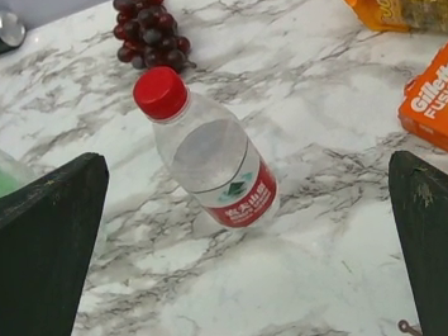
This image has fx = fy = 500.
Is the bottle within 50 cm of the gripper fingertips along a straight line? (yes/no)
Yes.

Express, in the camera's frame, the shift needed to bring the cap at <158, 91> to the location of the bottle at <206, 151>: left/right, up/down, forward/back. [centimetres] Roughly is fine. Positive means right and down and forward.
[3, 4, 4]

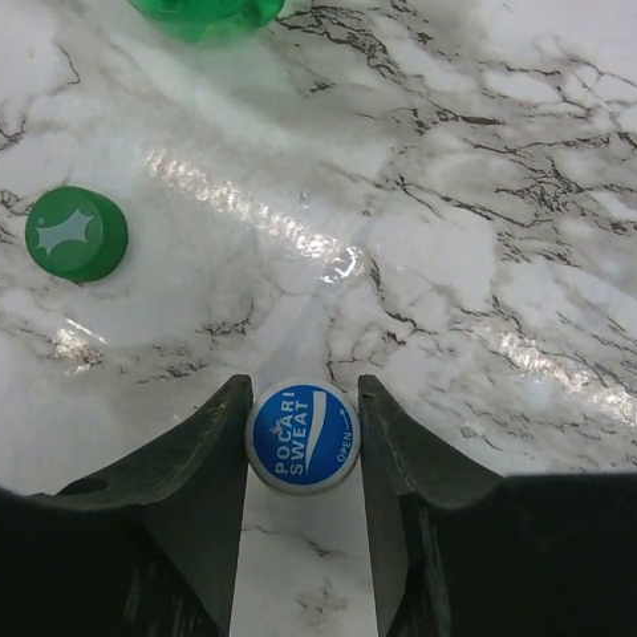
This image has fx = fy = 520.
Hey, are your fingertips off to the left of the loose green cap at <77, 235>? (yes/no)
No.

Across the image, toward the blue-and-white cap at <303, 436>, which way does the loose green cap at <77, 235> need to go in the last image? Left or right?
right

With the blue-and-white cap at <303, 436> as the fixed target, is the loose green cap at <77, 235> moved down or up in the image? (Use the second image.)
down

